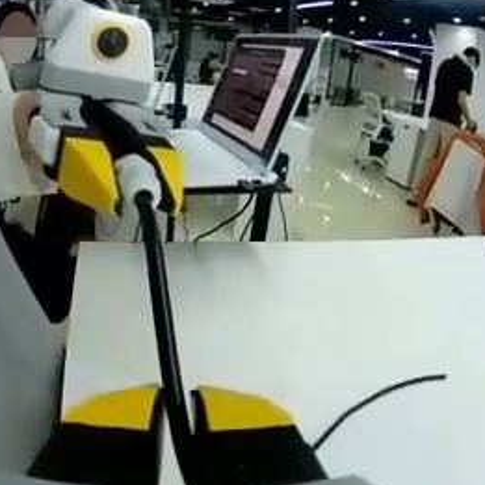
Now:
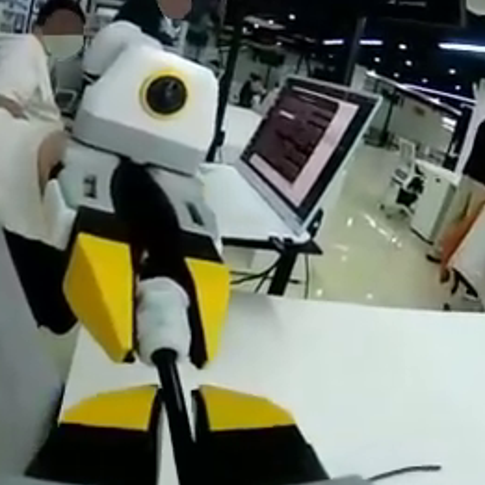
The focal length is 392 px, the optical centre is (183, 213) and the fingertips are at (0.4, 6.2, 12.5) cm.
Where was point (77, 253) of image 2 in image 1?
[66, 151]
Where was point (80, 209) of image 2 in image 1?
[62, 127]
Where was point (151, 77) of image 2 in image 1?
[98, 30]
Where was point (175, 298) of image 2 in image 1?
[144, 165]
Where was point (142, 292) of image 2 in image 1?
[119, 166]
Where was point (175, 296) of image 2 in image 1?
[143, 165]
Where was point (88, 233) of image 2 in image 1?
[72, 137]
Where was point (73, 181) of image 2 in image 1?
[51, 112]
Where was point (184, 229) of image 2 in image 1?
[143, 134]
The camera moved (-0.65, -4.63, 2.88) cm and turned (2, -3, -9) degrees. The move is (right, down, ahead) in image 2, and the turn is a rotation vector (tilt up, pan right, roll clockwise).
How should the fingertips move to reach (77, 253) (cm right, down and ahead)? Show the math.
Match in image 1: (66, 151)
Lens distortion: small
Without the rotation = (66, 151) rotated by (-2, 3, 9) degrees = (98, 150)
Parallax in y = 150 - 253 = -103 px
Pixels from centre = 150 - 213 = -63 px
Depth = (focal length * move down - pixels from centre * move ahead) / parallax = (392 * (-4.63) - (-63) * 2.88) / (-103) = (-1814.96 - (-181.44)) / (-103) = -1633.52 / (-103) = 15.9 cm
Right of the camera: about -4.4 cm
Down from the camera: about 1.7 cm
From the fingertips = (right, down, depth) - fingertips = (-4.4, 1.7, 15.9) - (0.4, 6.2, 12.5) = (-4.8, -4.5, 3.4) cm
Is that point where the fingertips would close? no
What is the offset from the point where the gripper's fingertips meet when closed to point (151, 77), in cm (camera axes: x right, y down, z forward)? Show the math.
Match in image 1: (98, 30)
Lens distortion: too large to triangulate
Depth: about 20.5 cm
Right of the camera: about -1.8 cm
Down from the camera: about -7.4 cm
From the fingertips = (right, down, depth) - fingertips = (-1.8, -7.4, 20.5) - (0.4, 6.2, 12.5) = (-2.2, -13.6, 8.0) cm
Is that point where the fingertips would close? no
